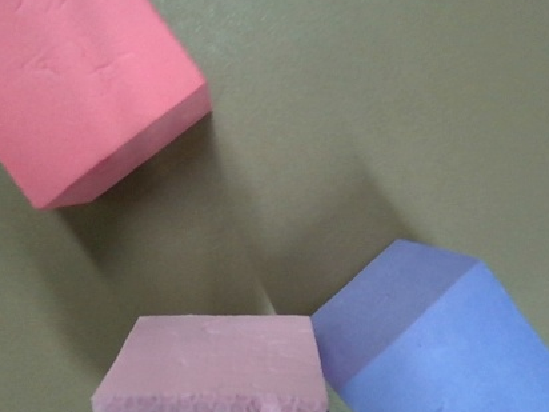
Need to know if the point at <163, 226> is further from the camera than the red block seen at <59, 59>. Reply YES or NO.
YES
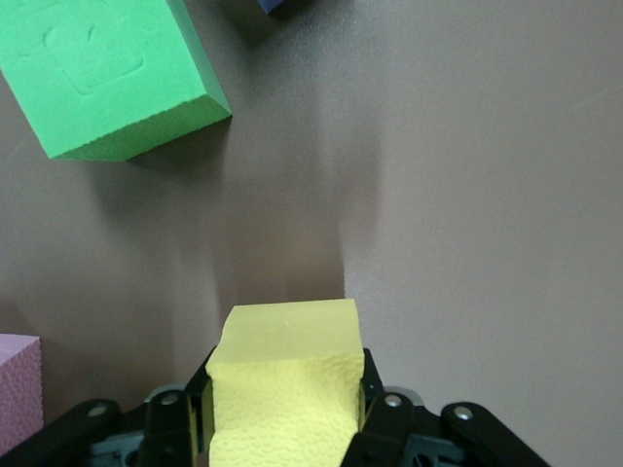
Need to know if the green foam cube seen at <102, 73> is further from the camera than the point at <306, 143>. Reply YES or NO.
NO
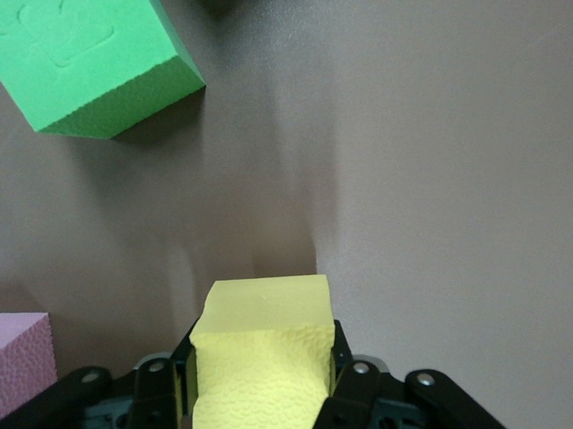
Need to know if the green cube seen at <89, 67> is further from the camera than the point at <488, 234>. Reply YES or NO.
NO
